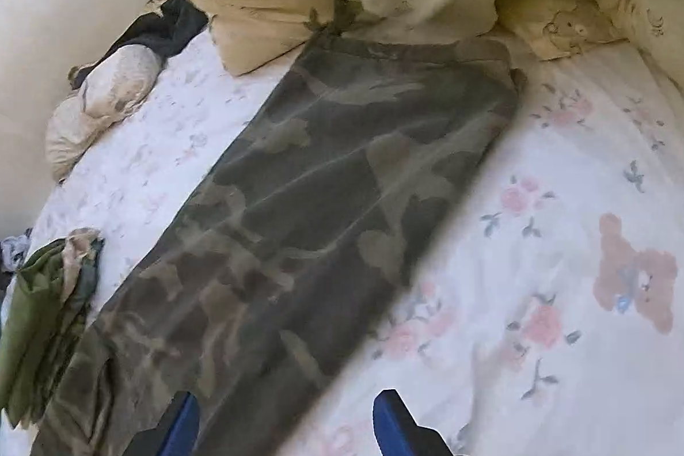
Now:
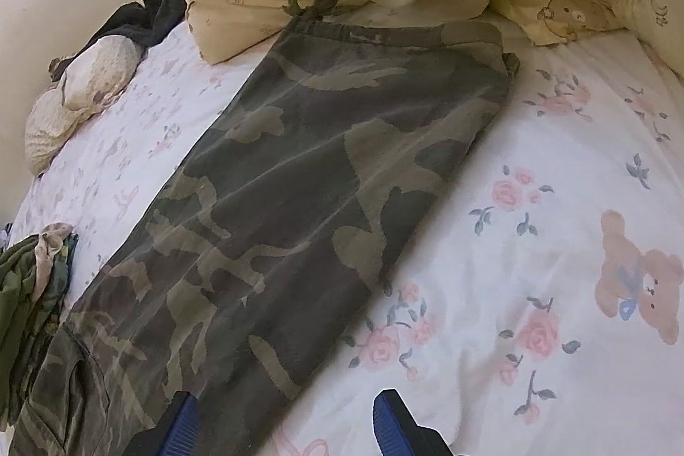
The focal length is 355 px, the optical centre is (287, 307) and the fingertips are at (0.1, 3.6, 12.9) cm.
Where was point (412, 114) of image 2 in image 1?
[428, 127]
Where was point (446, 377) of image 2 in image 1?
[461, 365]
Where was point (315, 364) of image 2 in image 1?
[342, 355]
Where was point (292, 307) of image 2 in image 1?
[321, 304]
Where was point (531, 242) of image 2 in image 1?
[536, 243]
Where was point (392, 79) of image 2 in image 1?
[410, 94]
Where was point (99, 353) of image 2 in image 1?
[130, 351]
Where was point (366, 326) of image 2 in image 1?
[388, 321]
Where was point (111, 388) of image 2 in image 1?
[141, 384]
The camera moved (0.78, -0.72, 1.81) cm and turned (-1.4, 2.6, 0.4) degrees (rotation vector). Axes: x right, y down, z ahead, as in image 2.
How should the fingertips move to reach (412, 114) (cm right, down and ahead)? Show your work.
Match in image 1: (428, 127)
Lens distortion: too large to triangulate
Depth by eye: about 19.3 cm
Right of the camera: about 8.0 cm
Down from the camera: about -12.4 cm
Offset = (right, down, depth) - fingertips = (8.0, -12.4, 19.3) - (0.1, 3.6, 12.9) = (7.9, -16.0, 6.4) cm
Between the fingers? no
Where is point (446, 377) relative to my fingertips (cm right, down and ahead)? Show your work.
Match in image 1: (461, 365)
Lens distortion: noticeable, but triangulation still works here
Corrected for the turn = (461, 365) rotated by (1.4, -2.6, -0.4) degrees = (441, 354)
Disparity in y = 354 - 377 = -23 px
Pixels from centre = 354 - 307 = 47 px
Depth = (focal length * move down - pixels from centre * move ahead) / disparity = (355 * (-0.72) - 47 * 1.81) / (-23) = (-255.6 - 85.07) / (-23) = -340.67 / (-23) = 14.8 cm
Right of the camera: about 7.3 cm
Down from the camera: about 3.2 cm
Offset = (right, down, depth) - fingertips = (7.3, 3.2, 14.8) - (0.1, 3.6, 12.9) = (7.2, -0.4, 1.9) cm
Between the fingers? no
